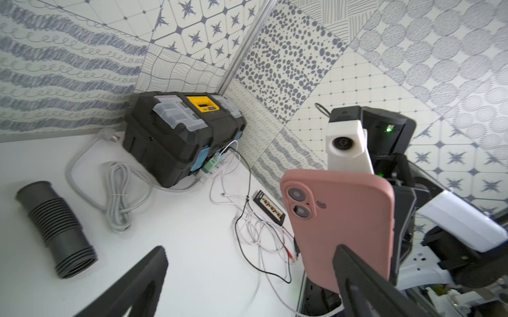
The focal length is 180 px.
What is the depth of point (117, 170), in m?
0.440
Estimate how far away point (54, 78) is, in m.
0.377
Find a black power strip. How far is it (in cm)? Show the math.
Location: (263, 201)
Endpoints: (256, 194), (283, 221)
Apparent span = √((283 - 256)² + (221 - 194)²) = 38 px
Actual span ≈ 14.5 cm
Distance from the camera = focal length · actual span / apparent span = 180 · 14.5 / 38 = 68.7 cm
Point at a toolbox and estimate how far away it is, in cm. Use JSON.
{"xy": [180, 127], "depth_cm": 43.4}
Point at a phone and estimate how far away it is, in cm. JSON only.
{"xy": [339, 205], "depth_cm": 12.6}
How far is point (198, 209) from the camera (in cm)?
52.0
